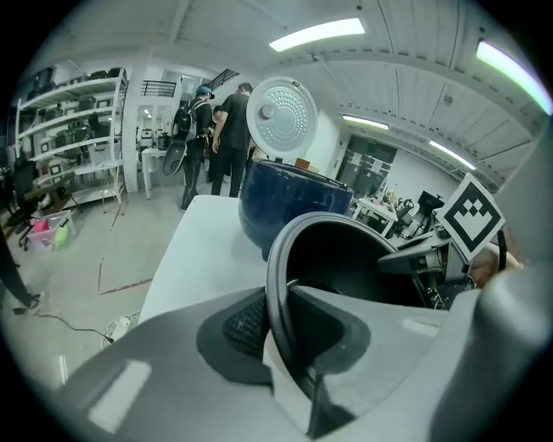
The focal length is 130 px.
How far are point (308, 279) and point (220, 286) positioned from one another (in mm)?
164

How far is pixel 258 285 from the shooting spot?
247 millimetres

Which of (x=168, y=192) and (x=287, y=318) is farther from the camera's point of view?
(x=168, y=192)

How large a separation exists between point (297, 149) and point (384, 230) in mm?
1814

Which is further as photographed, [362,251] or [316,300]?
[362,251]

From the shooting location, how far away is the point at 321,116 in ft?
8.885

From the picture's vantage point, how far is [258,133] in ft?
1.100

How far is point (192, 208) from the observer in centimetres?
42.0

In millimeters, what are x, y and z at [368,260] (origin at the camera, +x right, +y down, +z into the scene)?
(136, 56, 170)

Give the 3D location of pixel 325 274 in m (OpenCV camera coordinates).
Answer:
(0.067, 0.073, 0.171)

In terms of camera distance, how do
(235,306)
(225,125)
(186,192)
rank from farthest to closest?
(186,192)
(225,125)
(235,306)

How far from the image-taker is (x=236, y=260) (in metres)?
0.287

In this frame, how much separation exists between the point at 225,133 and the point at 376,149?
5.017 meters

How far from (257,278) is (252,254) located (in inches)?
2.82

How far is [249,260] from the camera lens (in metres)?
0.298

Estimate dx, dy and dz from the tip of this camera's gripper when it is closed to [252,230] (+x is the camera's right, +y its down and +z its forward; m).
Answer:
(-0.060, -0.039, 0.160)

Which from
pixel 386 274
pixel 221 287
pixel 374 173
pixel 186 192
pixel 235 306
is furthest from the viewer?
pixel 374 173

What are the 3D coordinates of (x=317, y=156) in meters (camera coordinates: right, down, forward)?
(1.168, -1.958, 3.501)

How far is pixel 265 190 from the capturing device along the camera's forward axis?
235 mm

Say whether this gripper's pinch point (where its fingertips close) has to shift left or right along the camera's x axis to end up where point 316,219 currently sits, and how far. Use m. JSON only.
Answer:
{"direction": "right", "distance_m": 0.036}

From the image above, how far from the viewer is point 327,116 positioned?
279.2cm

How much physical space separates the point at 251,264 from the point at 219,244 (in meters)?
0.098

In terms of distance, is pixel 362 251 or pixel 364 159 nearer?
pixel 362 251

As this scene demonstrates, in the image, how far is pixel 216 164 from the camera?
1545 millimetres

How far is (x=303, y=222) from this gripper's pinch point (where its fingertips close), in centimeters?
6.5

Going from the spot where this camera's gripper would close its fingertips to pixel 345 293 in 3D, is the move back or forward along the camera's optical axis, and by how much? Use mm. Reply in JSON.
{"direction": "forward", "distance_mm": 58}

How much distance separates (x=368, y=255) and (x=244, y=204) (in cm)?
24.9
